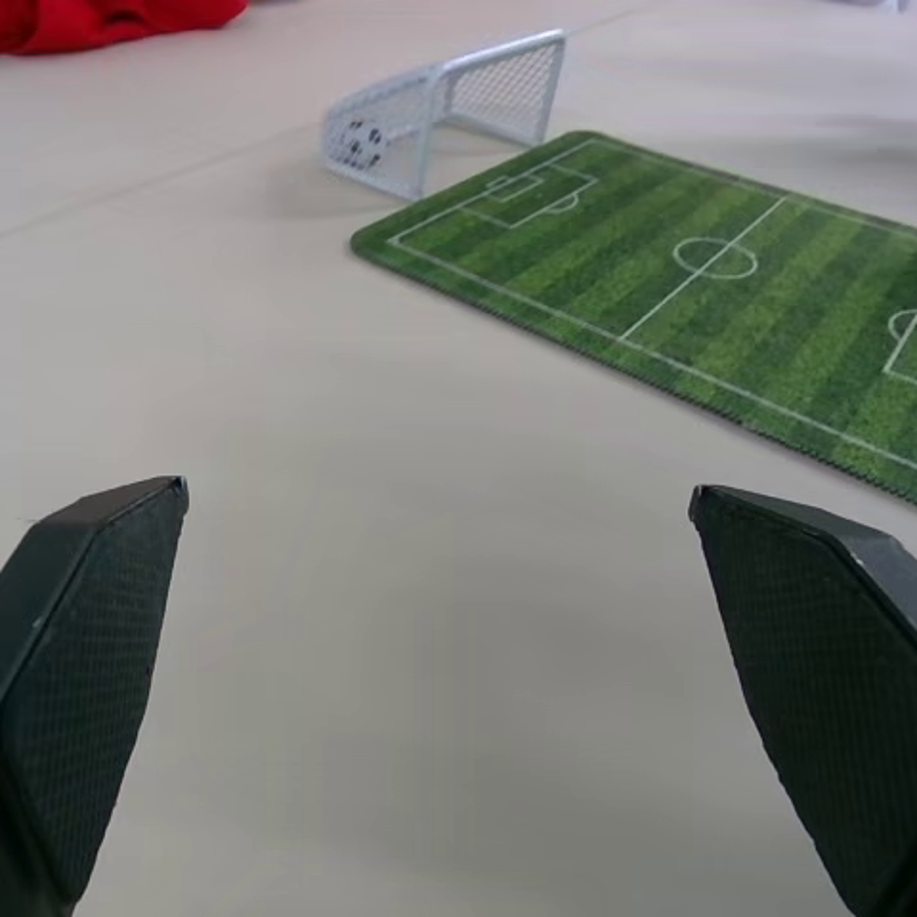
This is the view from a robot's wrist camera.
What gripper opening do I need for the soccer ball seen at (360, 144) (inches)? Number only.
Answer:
0.8
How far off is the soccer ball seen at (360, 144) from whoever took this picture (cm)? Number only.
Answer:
35.7
